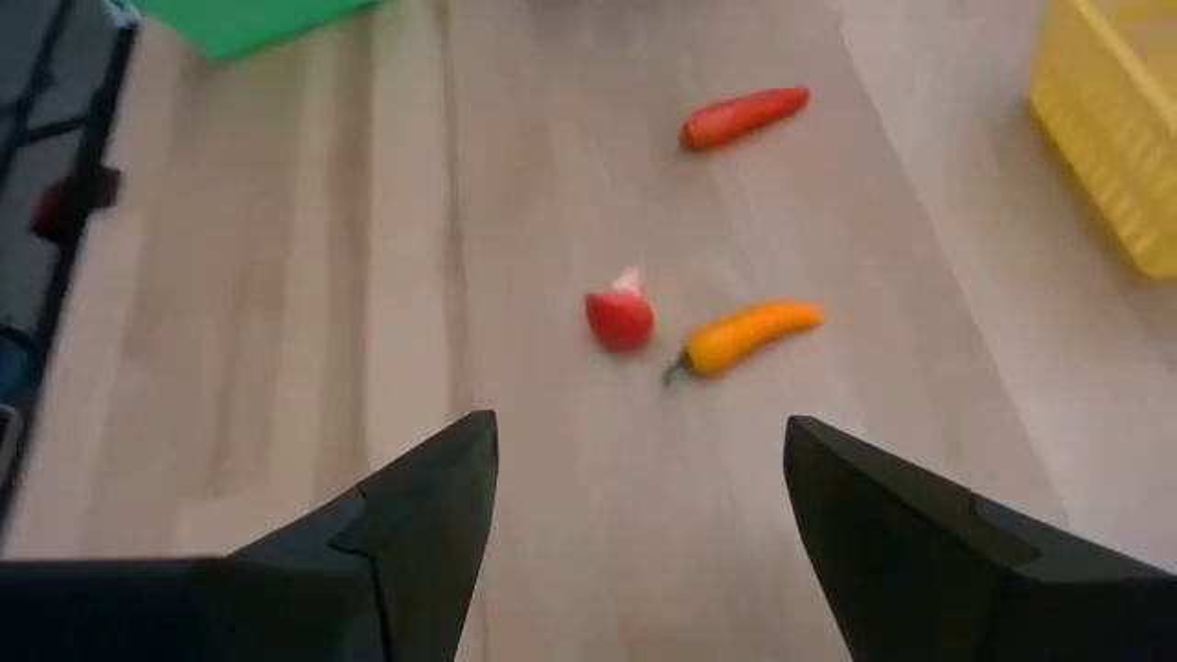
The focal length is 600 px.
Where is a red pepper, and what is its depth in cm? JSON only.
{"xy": [747, 116], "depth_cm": 25.2}
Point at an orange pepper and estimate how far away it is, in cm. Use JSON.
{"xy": [747, 339], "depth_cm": 21.2}
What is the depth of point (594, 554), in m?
0.204
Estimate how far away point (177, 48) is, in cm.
39.1
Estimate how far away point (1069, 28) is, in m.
0.188
